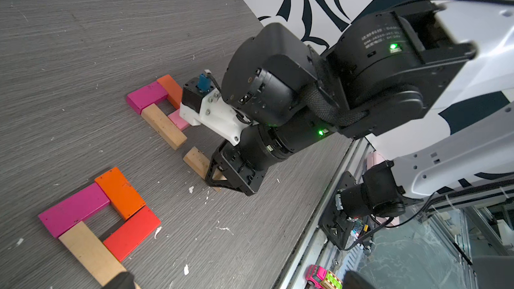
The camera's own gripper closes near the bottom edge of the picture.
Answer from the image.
### How far away along the pointing direction is the dark pink block at x=76, y=208 from the gripper fingertips? A rough figure will do.
Roughly 0.13 metres

### Which way should the end effector shift to line up with the orange block at x=127, y=202, left or right?
Left

### What's the sideways correction so the jaws line up with the dark pink block at x=76, y=208? A rough figure will do.
Left: 0.18 metres

### Determine the axial distance between the fingertips and the orange block at x=127, y=202. A rough figure will do.
Roughly 0.16 metres

